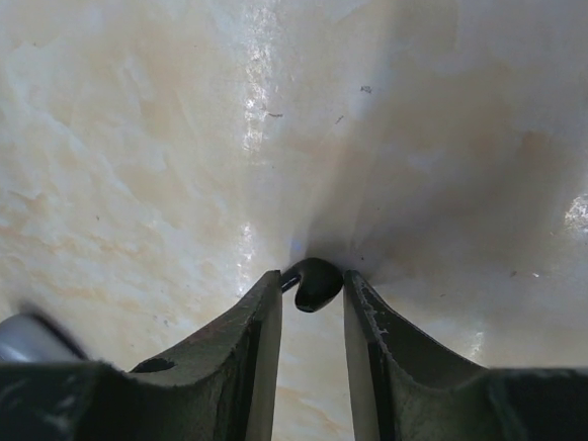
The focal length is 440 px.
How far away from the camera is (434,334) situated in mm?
146

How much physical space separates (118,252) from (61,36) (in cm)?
9.4

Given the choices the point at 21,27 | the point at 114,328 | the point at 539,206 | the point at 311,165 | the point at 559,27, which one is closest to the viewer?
the point at 559,27

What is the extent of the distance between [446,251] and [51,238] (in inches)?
7.70

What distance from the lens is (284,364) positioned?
0.196 metres

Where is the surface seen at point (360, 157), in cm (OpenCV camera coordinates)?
(1.9, -1.8, 12.4)

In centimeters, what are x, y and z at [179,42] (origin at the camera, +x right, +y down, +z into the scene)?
(-3.4, -5.3, 13.1)

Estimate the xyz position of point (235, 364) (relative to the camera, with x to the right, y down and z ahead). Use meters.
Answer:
(-0.010, 0.024, 0.075)

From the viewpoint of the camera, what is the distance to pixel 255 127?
13.5 centimetres

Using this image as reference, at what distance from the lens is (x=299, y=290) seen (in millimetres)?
150

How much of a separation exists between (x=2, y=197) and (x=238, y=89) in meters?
0.165

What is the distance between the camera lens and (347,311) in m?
0.128

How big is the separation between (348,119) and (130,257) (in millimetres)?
132

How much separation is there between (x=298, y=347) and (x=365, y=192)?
8.5 cm

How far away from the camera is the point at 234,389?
0.066 meters

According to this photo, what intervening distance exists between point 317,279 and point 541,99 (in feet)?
0.280

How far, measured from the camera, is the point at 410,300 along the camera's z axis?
143 mm

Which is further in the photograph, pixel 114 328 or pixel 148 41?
pixel 114 328

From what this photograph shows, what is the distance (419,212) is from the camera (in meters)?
0.124

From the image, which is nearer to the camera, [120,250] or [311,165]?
[311,165]

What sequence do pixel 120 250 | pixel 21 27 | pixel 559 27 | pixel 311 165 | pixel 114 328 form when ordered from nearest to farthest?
pixel 559 27, pixel 311 165, pixel 21 27, pixel 120 250, pixel 114 328

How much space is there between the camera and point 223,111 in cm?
13.7

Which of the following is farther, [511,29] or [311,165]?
[311,165]
